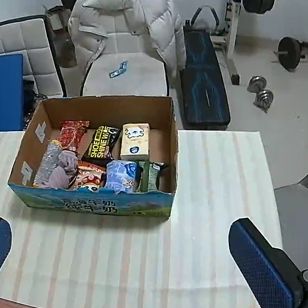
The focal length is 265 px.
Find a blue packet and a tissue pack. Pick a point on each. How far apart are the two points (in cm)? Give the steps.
Blue packet: pixel (121, 177), depth ≈ 54.3 cm
Tissue pack: pixel (135, 141), depth ≈ 59.4 cm
Gap in the image plane ≈ 8.2 cm
Depth gap = 59.4 - 54.3 = 5.1 cm
Total distance = √(gap in the image plane² + depth gap²) = √(8.2² + 5.1²) = 9.7 cm
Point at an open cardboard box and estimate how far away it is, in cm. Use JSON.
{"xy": [175, 145], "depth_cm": 53.0}
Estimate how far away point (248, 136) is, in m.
0.64
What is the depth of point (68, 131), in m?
0.65
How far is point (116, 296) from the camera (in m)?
0.44
